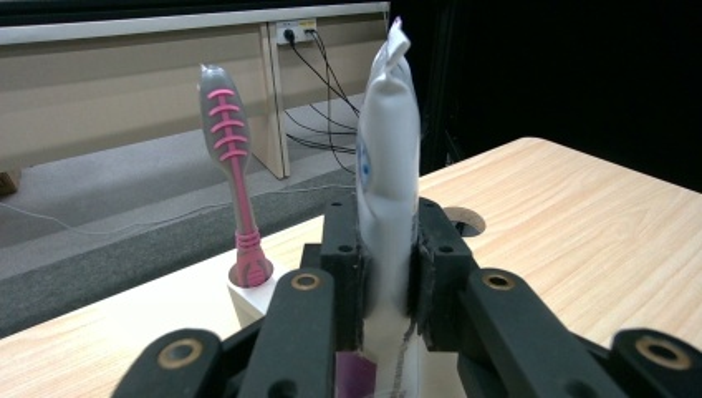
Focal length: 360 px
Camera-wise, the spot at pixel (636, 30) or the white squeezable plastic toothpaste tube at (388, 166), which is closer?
The white squeezable plastic toothpaste tube at (388, 166)

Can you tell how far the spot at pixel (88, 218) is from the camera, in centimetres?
147.7 cm

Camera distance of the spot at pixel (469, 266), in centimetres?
7.7 cm

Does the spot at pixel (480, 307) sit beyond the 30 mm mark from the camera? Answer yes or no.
Yes

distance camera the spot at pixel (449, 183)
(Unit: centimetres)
40.9 cm

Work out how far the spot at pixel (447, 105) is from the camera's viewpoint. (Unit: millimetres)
1312 mm

